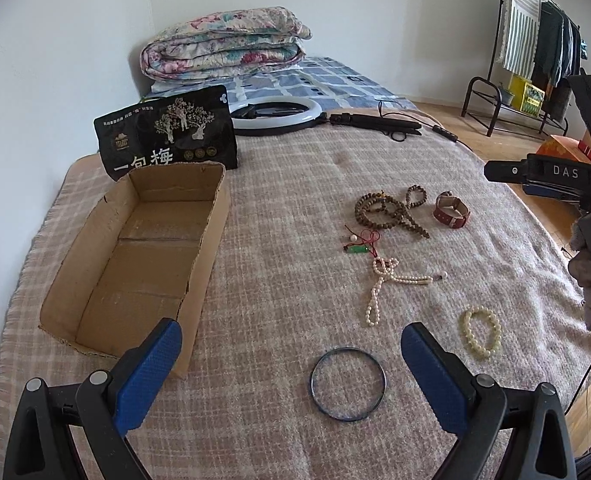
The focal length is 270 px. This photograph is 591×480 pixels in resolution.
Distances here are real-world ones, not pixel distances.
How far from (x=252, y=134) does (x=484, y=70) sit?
2359mm

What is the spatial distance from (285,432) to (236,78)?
1169 mm

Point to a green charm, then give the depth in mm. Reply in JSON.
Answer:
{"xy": [357, 248], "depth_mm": 311}

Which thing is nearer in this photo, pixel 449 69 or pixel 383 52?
pixel 383 52

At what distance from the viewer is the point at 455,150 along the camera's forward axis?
1.641 feet

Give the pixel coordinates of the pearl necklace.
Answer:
[376, 290]

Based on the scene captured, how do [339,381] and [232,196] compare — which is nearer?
[339,381]

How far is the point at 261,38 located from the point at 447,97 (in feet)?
5.445

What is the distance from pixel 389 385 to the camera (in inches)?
8.05

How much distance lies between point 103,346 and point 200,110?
0.350 m

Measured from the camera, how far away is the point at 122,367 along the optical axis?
0.067m

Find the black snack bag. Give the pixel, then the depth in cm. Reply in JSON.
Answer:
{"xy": [167, 135], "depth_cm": 36.8}

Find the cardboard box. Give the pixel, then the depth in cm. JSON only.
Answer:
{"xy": [201, 251], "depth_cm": 23.6}

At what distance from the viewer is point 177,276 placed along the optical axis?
0.908 feet

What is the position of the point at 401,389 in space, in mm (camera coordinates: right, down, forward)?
(98, 136, 201)

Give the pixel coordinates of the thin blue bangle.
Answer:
[348, 383]

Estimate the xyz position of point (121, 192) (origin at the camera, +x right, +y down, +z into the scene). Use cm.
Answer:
(-25.2, -7.0, 32.2)

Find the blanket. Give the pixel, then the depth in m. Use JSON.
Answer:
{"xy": [288, 191], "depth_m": 0.385}

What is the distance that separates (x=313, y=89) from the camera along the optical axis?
32.27 inches

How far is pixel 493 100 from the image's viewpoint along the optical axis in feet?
4.287

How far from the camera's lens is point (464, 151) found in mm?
502

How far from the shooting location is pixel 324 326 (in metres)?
0.247

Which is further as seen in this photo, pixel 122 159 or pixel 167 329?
pixel 122 159
